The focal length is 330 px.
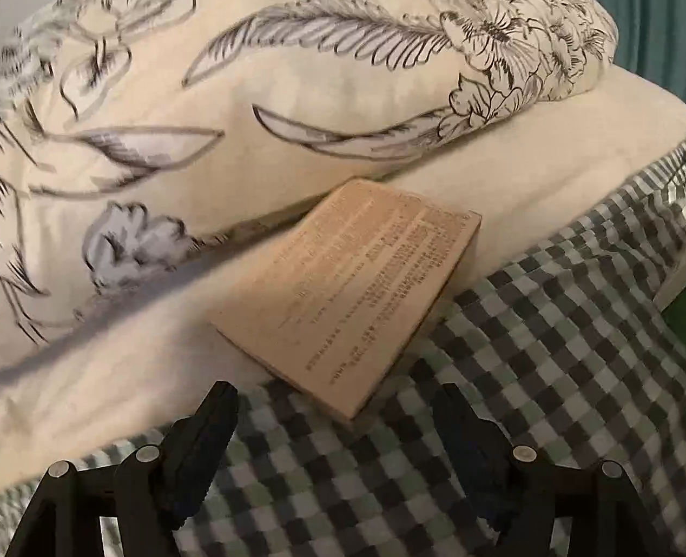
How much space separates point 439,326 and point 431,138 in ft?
0.437

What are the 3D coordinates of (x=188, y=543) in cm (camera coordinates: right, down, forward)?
(-6.5, 11.0, 9.5)

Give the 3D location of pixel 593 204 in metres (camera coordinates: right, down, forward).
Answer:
(0.158, -0.050, 0.164)

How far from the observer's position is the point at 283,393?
135 mm

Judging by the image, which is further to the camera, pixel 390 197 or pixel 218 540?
pixel 390 197

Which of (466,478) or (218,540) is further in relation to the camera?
(218,540)

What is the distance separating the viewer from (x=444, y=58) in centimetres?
17.2

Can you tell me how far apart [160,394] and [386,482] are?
4.60 inches

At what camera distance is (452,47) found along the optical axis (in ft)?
0.567

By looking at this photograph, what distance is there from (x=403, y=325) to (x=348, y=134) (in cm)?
11.4

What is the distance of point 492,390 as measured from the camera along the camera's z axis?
0.392 feet

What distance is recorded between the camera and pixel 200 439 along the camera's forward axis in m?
0.078

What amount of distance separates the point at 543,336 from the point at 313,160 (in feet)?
0.476

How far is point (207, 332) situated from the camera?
16.4 cm

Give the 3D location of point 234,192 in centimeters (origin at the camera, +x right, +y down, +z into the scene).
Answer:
(-5.5, -4.5, 16.2)

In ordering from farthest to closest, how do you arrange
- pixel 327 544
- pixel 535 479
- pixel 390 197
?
pixel 390 197, pixel 327 544, pixel 535 479

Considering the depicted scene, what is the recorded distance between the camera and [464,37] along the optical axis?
0.174 metres

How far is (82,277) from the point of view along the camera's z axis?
141 millimetres

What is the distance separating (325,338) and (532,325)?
9.3cm

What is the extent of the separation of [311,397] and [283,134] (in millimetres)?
123

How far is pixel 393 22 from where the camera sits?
15.8 centimetres

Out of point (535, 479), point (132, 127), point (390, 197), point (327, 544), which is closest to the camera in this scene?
point (535, 479)

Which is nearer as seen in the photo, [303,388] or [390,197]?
[303,388]
